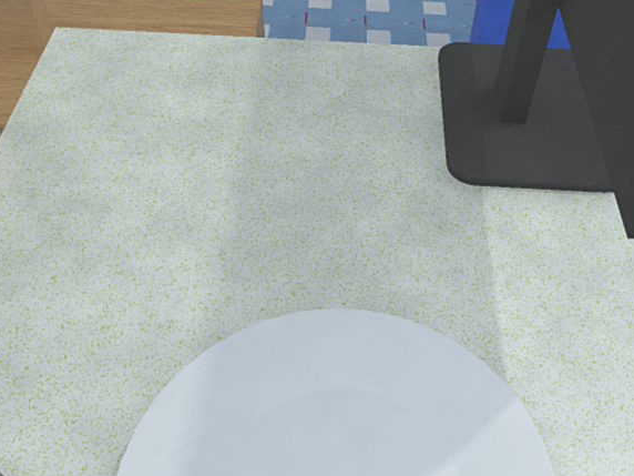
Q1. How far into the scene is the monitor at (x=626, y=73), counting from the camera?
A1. approximately 42.6 cm

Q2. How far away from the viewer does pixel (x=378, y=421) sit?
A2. approximately 47.2 cm

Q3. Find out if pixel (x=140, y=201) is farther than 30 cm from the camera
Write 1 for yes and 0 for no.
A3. 1

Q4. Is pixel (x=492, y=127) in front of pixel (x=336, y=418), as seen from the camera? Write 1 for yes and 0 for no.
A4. 0

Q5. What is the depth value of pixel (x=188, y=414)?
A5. approximately 46.6 cm

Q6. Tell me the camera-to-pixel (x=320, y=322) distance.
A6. approximately 50.9 cm

